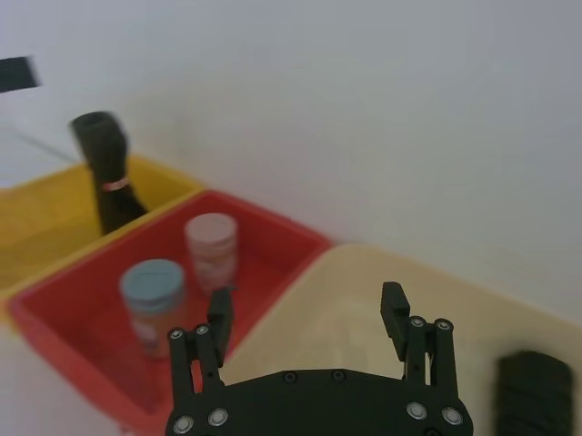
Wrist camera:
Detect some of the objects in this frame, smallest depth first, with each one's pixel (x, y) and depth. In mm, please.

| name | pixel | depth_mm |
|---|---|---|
| black object | [331, 401] | 87 |
| black object | [534, 394] | 283 |
| jar with blue lid | [154, 292] | 287 |
| red plastic bin | [76, 318] | 336 |
| jar with pink lid | [211, 238] | 352 |
| black object | [99, 135] | 365 |
| beige plastic bin | [329, 317] | 381 |
| yellow plastic bin | [47, 223] | 461 |

